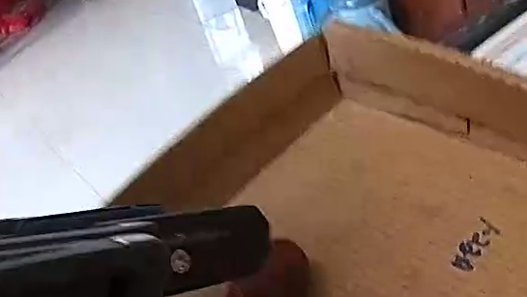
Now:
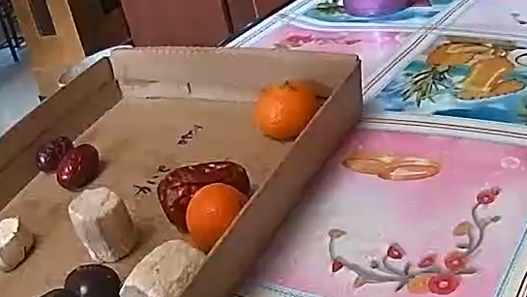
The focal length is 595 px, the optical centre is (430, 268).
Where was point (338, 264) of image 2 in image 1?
out of view
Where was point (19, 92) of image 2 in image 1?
out of view
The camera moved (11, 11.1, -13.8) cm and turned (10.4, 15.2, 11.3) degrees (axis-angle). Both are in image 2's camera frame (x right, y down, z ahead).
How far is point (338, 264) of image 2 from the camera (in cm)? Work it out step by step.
Match in image 1: out of view, so can't triangulate
Depth by eye ≈ 25.1 cm
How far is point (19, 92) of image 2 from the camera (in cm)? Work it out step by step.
Match in image 1: out of view, so can't triangulate
Depth by eye ≈ 272.0 cm
